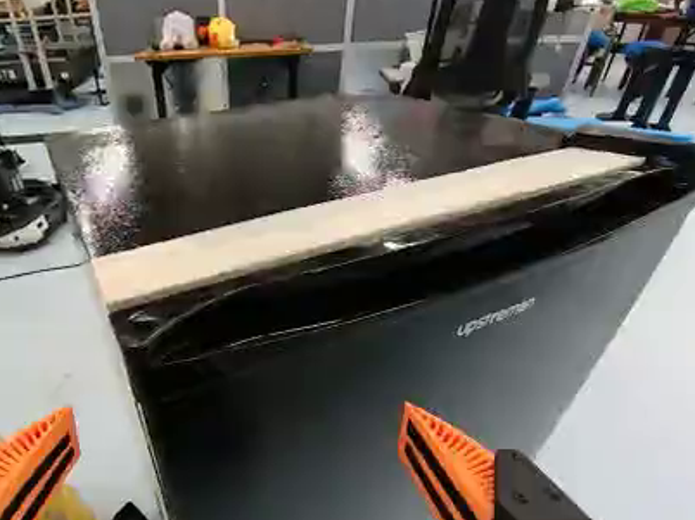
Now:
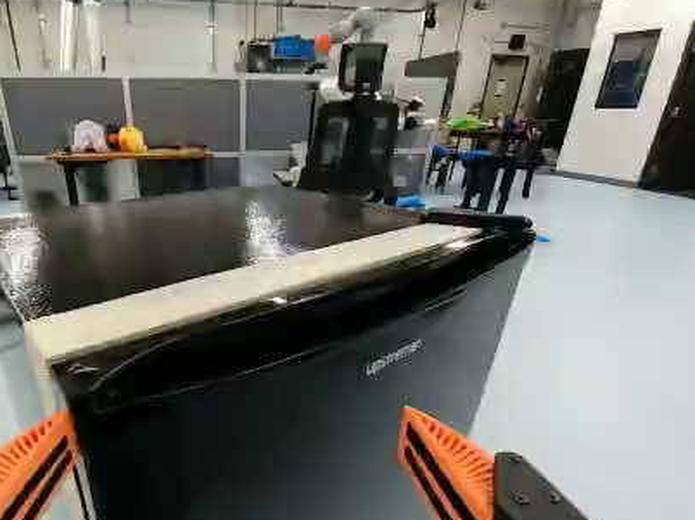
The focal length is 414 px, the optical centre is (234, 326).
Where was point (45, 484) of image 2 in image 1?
on the gripper
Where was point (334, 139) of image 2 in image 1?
[461, 24]
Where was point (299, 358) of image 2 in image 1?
[382, 315]
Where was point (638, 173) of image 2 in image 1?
out of view
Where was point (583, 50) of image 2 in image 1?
out of view
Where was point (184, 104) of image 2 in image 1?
out of view
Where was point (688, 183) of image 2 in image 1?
out of view
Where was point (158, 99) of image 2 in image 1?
out of view
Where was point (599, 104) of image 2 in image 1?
out of view
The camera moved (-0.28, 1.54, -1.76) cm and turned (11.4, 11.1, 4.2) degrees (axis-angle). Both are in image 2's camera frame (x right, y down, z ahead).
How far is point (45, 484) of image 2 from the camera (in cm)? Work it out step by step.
Match in image 1: it moves with the camera, so can't triangulate
Depth ≈ 15.8 cm
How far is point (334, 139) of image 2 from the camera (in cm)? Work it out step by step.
Match in image 1: (461, 24)
Lens distortion: small
With the camera's turn undone = (461, 24) rotated by (-11.4, -11.1, -4.2) degrees = (332, 141)
Parallax in x = 332 - 334 = -2 px, too small to triangulate
Depth ≈ 181.1 cm
